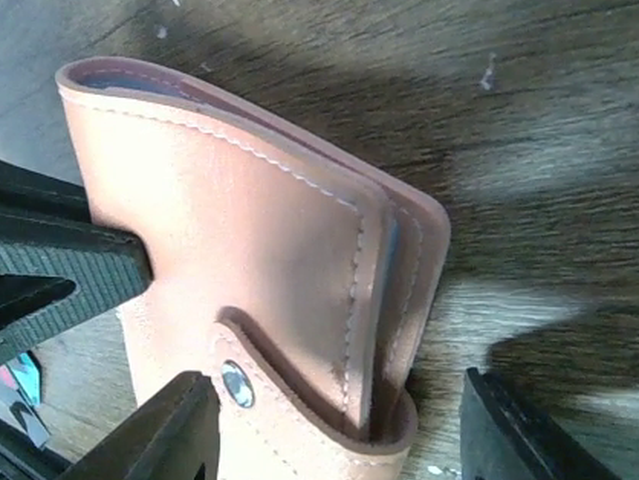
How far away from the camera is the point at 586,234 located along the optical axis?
7.4 centimetres

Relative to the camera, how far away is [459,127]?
80 mm

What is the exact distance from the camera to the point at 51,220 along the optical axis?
5.07 inches

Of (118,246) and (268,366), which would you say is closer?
(268,366)

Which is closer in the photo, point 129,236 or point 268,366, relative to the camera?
point 268,366

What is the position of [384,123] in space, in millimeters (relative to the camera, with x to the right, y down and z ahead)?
(10, -18, 88)

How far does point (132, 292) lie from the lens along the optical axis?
13.8cm

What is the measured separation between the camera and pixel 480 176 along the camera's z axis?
0.265 ft

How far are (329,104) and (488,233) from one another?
3.2cm

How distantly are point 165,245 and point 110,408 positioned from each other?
0.521ft

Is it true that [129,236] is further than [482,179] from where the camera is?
Yes

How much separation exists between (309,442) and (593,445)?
0.05 meters

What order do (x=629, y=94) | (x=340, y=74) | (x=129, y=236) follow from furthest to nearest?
(x=129, y=236) > (x=340, y=74) > (x=629, y=94)

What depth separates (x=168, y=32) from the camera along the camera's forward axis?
0.11 m

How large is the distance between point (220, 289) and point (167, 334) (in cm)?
3.6

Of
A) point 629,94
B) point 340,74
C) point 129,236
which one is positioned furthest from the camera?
point 129,236

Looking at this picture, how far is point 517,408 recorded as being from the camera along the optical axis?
79 mm

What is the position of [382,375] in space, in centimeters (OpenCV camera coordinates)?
(1.0, 2.2, 9.9)

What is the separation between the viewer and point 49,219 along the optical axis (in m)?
0.13

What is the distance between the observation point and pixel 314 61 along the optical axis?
0.302ft

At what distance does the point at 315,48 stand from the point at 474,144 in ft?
0.10

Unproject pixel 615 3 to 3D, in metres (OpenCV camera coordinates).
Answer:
(0.031, -0.025, 0.060)

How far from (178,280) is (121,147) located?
31 mm
